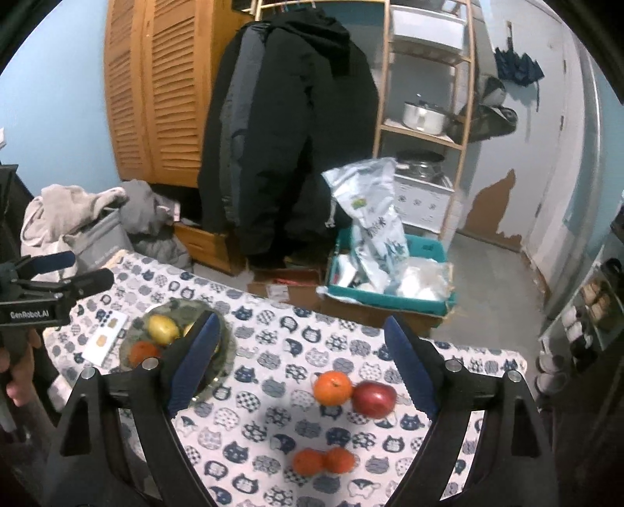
Q1. Given the surface at x=377, y=247 and the surface at x=266, y=337, return the one farther from the camera.
A1. surface at x=377, y=247

Q2. Could you tell me how far apart the surface at x=415, y=246 and the surface at x=115, y=233 really are, in millimeters?
A2. 985

Q3. Can you tell if the surface at x=115, y=233 is more than 1300 millimeters away from the camera? Write 1 for yes and 0 for no.
A3. 0

Q4. I need to know: is the surface at x=415, y=246 nearer the camera than the surface at x=465, y=265 is? Write 1 for yes and 0 for no.
A4. 1

